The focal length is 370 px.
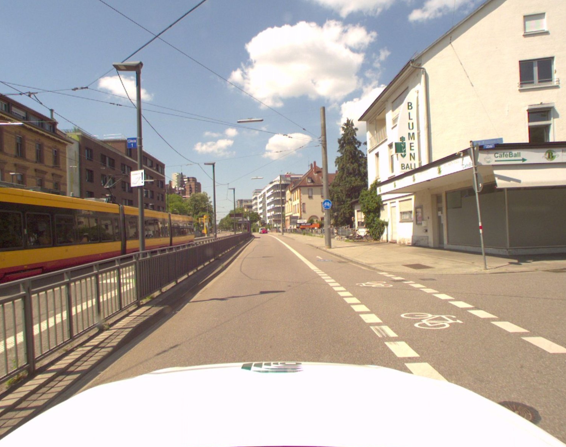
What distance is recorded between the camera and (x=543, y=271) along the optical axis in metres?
10.6

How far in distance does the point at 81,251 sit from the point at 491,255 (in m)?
17.1

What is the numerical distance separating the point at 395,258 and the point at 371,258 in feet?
3.46

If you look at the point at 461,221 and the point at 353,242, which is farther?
the point at 353,242

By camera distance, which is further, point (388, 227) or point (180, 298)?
point (388, 227)

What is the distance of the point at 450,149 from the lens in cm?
1970

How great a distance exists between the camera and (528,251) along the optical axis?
1365 cm

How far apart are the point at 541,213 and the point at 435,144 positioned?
7.33 metres

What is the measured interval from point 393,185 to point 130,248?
52.0ft

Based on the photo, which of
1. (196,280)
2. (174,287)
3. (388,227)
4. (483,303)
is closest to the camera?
(483,303)

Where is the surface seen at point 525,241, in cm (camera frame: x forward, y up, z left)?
(1363, -63, -863)

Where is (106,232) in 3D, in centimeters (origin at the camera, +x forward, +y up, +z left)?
(2016, -47, 996)

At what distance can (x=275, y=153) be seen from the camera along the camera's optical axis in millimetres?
23849

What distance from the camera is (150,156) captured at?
74.5 m

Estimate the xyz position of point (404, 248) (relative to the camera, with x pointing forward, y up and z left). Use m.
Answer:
(20.22, -1.34, -6.49)

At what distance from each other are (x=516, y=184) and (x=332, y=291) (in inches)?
280

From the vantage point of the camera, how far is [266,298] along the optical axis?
7745 mm

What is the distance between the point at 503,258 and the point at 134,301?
12.3 meters

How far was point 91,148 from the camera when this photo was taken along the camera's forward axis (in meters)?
48.8

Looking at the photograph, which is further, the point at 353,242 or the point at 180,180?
the point at 180,180

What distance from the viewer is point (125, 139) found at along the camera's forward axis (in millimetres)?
6965

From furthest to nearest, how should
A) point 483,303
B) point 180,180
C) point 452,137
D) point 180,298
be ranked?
point 180,180, point 452,137, point 180,298, point 483,303

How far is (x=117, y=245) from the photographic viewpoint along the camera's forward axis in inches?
806
